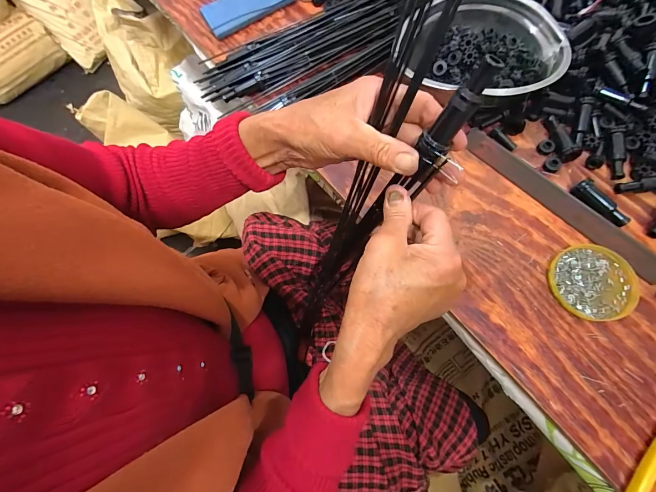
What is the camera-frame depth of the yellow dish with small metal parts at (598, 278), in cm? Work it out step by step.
Edge pixels: (547, 282), (639, 282)
Physical span across the view ≈ 10.2 cm
Span in pixels = 639 − 547 = 92 px
Focal length ≈ 320 px
Depth = focal length × physical span / span in pixels = 320 × 10.2 / 92 = 35.5 cm
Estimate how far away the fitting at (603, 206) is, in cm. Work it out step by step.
Edge pixels: (576, 183), (629, 222)
Physical span across the view ≈ 7.7 cm
Span in pixels = √((629 − 576)² + (222 − 183)²) = 66 px
Depth = focal length × physical span / span in pixels = 320 × 7.7 / 66 = 37.3 cm
